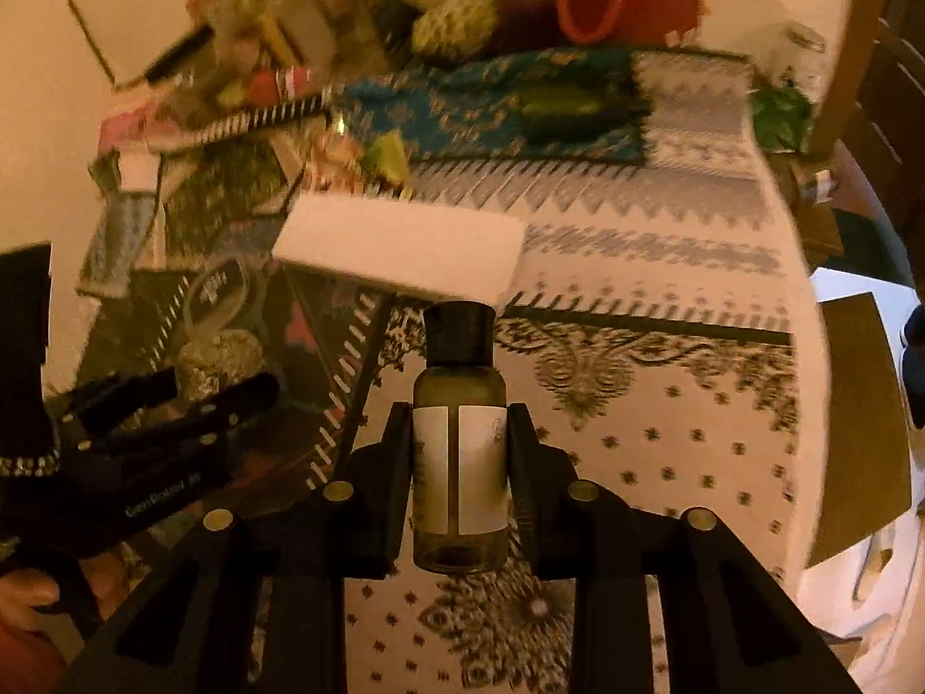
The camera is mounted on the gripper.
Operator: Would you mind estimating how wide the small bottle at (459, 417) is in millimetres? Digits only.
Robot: 26
